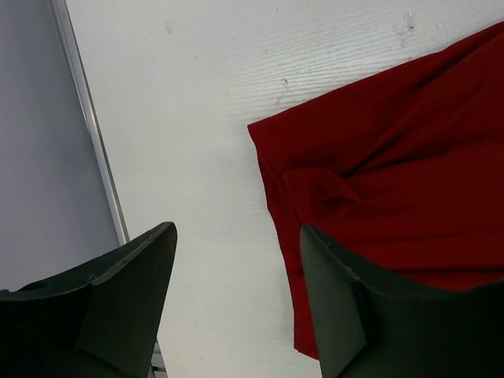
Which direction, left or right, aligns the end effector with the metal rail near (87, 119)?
left
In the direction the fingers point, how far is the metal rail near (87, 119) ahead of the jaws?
19.2cm
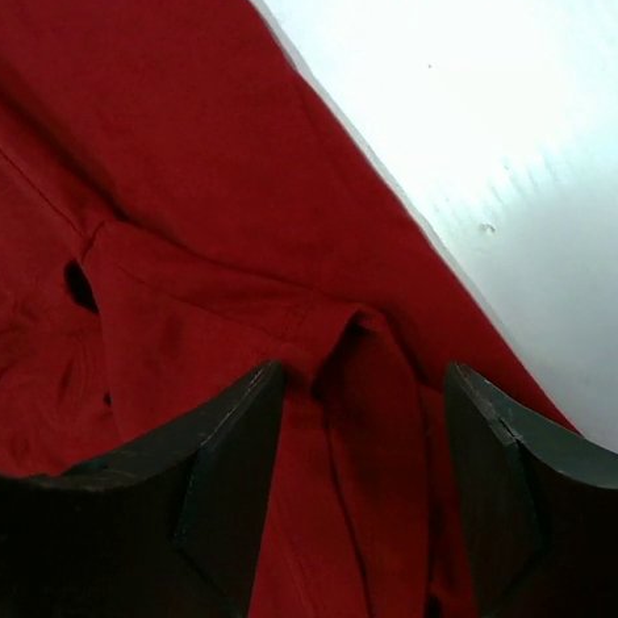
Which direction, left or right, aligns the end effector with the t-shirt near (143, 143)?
left
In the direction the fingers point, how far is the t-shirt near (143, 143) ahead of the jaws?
7.8cm
